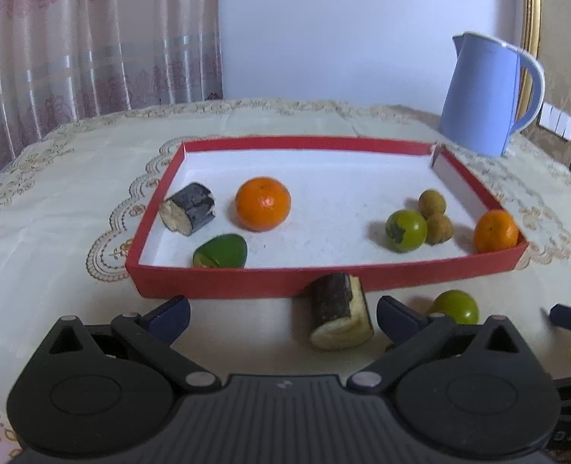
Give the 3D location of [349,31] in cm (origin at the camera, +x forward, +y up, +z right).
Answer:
(86.4, 76.5, 24.5)

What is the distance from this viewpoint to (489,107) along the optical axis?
37.7 cm

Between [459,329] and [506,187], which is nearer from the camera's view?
[459,329]

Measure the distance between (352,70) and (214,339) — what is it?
111.4cm

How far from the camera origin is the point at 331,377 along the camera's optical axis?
2.43 inches

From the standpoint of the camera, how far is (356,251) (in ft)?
0.700

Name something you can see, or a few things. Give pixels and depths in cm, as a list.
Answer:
- blue kettle [486, 94]: 36.8 cm
- green fruit [456, 306]: 13.9 cm
- red tray [254, 283]: 16.0 cm
- green wedge [221, 251]: 16.7 cm

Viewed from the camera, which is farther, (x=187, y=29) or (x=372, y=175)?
(x=187, y=29)

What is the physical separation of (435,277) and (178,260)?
0.186 metres

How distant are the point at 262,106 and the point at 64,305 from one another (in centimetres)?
47.1

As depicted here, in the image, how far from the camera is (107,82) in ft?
2.277

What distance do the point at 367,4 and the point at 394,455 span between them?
1184 millimetres

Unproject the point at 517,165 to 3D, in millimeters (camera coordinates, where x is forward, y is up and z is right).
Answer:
(410, 131, 461)

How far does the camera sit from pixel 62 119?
0.581m

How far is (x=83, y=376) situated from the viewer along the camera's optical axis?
1.99 inches

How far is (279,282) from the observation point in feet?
0.527

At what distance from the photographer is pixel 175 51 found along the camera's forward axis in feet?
2.992

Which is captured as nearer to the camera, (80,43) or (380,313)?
(380,313)
